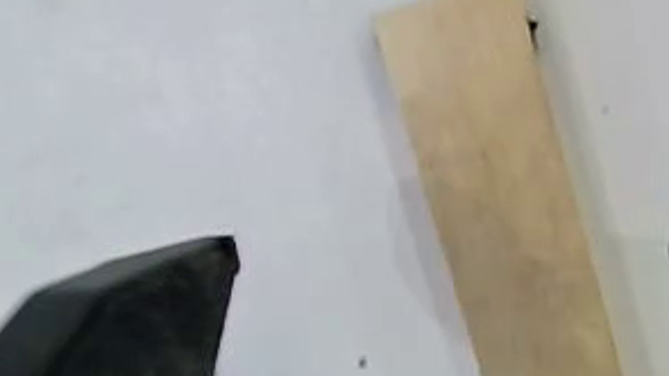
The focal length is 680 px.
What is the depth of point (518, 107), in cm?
13.1
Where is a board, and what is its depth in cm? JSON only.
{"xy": [459, 57], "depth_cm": 13.0}
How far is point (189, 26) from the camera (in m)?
0.135
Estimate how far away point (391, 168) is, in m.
0.141
